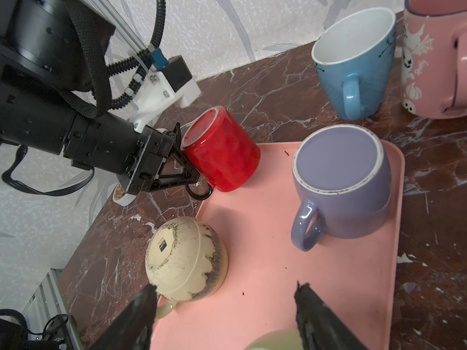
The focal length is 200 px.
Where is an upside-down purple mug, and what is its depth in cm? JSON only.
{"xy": [344, 184], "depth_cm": 16.7}
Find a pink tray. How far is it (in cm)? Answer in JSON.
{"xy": [270, 277], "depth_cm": 24.8}
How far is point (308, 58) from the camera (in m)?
0.42
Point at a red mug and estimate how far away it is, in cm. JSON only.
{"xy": [223, 150], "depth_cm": 25.8}
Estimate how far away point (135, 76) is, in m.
0.21
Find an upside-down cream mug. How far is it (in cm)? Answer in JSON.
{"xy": [183, 259], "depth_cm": 23.1}
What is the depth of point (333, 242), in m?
0.23
